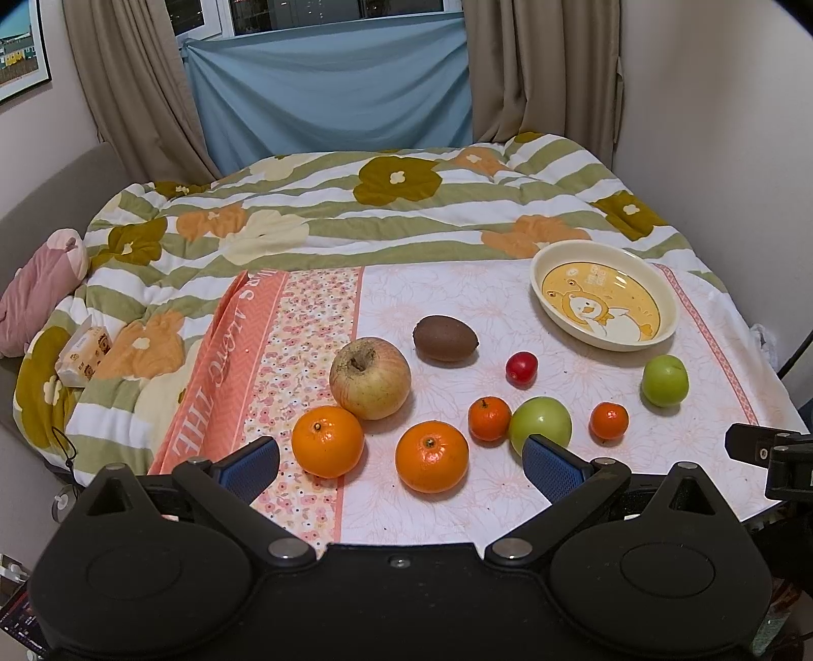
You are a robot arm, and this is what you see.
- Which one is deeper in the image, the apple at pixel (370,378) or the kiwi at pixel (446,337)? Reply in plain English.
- Of the kiwi at pixel (446,337) and the apple at pixel (370,378), the more distant from the viewpoint is the kiwi.
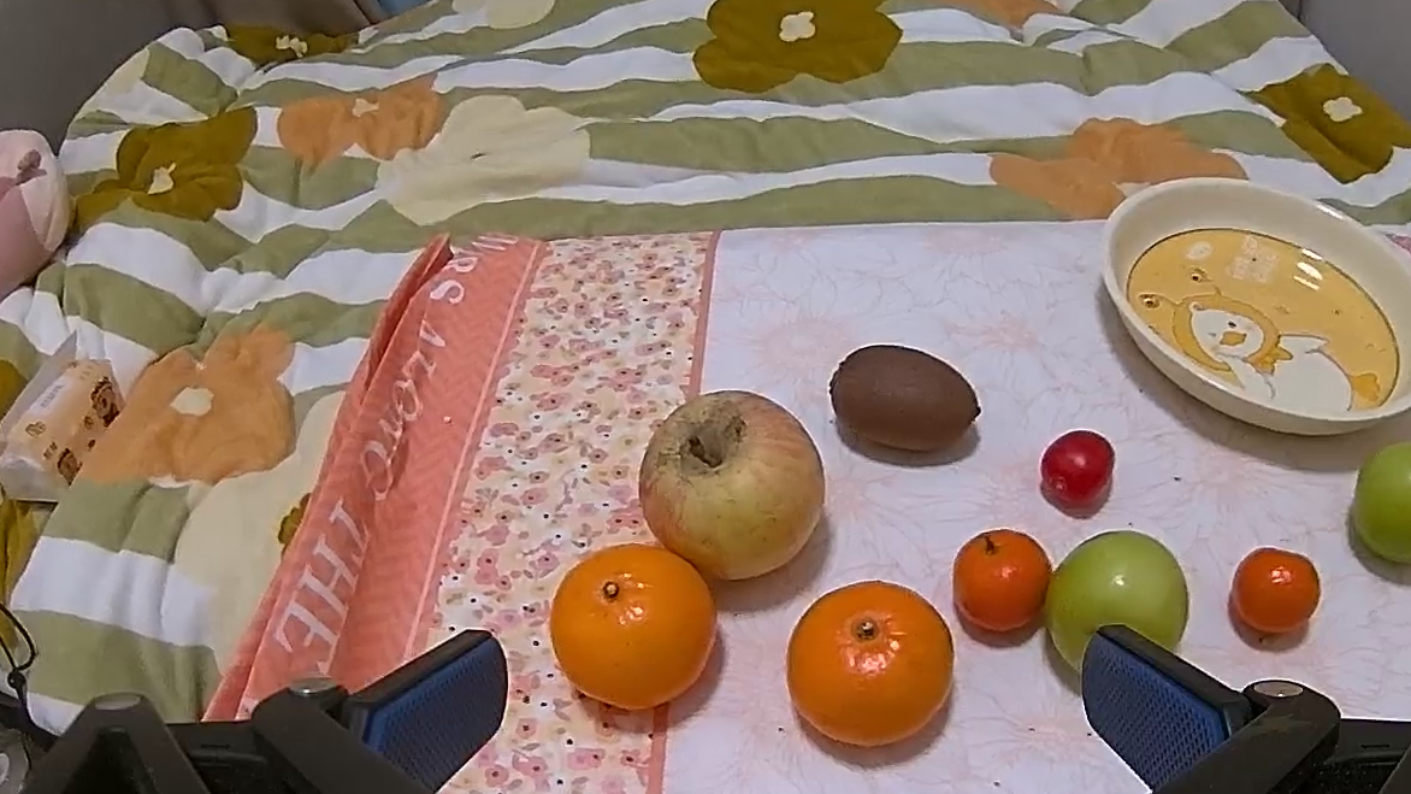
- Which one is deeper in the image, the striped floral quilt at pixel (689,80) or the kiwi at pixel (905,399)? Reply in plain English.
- Of the kiwi at pixel (905,399) and the striped floral quilt at pixel (689,80), the more distant from the viewpoint is the striped floral quilt.
